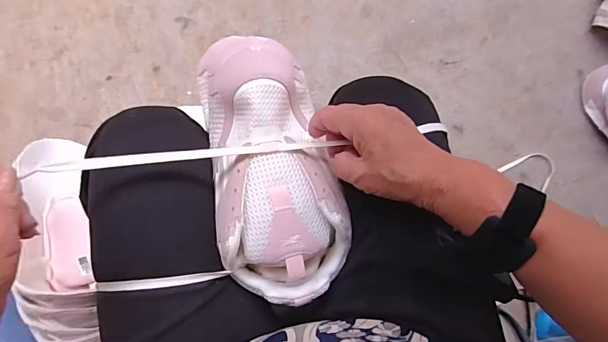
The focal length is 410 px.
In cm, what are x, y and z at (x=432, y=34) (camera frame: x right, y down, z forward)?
(26.1, -27.7, 83.9)

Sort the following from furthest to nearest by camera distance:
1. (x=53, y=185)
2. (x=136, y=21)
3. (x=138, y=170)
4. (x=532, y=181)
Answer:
(x=136, y=21) → (x=532, y=181) → (x=53, y=185) → (x=138, y=170)

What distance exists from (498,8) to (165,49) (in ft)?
2.22

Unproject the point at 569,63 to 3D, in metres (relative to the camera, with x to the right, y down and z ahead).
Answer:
(0.530, -0.216, 0.828)

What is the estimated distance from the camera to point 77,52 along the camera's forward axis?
0.84m

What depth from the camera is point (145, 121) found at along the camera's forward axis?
1.198 feet

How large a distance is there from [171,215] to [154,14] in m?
0.64

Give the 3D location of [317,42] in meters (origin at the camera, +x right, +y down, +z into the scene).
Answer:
(0.028, -0.261, 0.838)

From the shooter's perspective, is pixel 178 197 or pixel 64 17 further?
pixel 64 17

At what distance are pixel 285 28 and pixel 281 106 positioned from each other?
52.1 centimetres

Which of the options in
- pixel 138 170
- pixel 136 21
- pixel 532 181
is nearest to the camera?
pixel 138 170

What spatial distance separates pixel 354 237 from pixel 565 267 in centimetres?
17.5

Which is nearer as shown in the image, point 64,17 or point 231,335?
point 231,335

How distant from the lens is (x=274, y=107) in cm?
36.9

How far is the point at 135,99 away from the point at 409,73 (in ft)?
1.79

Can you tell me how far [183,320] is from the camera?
0.34m

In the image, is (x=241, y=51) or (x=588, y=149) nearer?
(x=241, y=51)

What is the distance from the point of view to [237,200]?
352 millimetres

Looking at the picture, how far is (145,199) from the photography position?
1.137 ft

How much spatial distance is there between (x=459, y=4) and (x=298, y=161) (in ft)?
2.18

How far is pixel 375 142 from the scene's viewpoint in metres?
0.31

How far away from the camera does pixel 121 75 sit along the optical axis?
2.723 feet

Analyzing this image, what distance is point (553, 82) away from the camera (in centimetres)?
82.1
